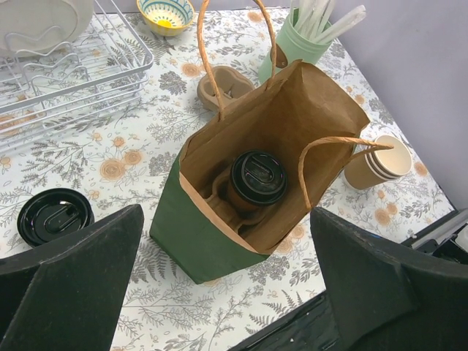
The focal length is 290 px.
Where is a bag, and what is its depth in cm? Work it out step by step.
Location: (300, 118)
Opposite edges: (154, 216), (306, 64)
Size in pixels = √((306 − 154)² + (216 − 64)²) = 215 px
True size ≈ 25.6 cm
Depth = focal length × true size / size in pixels = 290 × 25.6 / 215 = 34.5 cm
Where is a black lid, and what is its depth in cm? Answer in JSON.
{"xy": [54, 213], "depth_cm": 40.4}
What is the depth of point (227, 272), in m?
0.31
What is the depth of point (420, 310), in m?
0.06
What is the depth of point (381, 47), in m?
0.80
